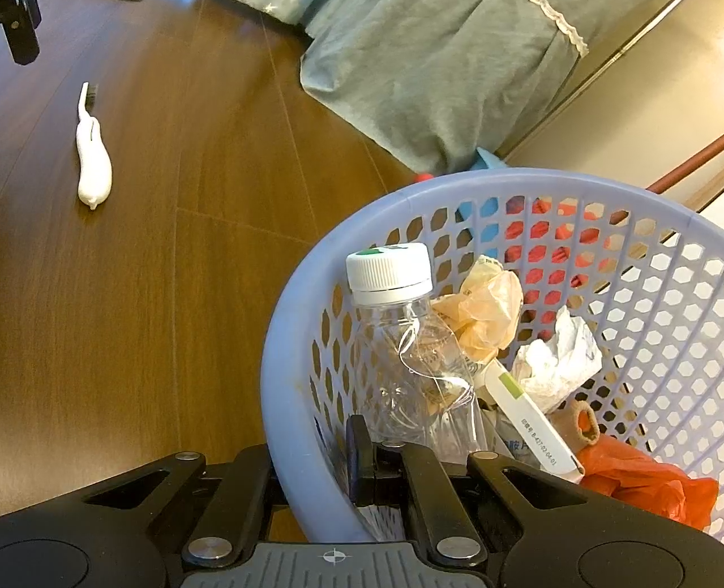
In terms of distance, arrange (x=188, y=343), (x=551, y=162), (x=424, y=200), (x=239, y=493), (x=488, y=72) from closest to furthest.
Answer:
(x=239, y=493)
(x=424, y=200)
(x=188, y=343)
(x=488, y=72)
(x=551, y=162)

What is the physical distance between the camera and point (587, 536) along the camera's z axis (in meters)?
0.054

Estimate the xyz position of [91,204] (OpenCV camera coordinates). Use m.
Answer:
(-0.221, -0.080, 0.292)

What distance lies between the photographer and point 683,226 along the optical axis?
175 millimetres

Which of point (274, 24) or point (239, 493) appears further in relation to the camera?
point (274, 24)

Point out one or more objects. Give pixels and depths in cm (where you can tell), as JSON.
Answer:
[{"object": "lavender basket", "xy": [290, 329], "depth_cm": 11.3}, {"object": "white strip package", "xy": [527, 419]}, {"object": "clear plastic bottle", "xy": [391, 267]}]

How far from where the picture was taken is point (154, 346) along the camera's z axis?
270mm

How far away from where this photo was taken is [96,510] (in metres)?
0.055

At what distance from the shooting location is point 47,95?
0.329 metres

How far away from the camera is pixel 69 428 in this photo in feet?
0.658

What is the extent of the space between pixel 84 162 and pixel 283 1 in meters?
0.776

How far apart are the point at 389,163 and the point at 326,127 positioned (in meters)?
0.130

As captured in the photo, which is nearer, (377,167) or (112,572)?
(112,572)

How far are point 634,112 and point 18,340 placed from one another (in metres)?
1.067

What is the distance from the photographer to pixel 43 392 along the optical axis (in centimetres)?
20.0

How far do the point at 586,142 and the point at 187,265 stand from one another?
857 millimetres

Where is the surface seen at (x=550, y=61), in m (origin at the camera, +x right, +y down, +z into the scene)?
(0.352, -0.433, 0.637)

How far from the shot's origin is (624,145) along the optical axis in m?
0.756
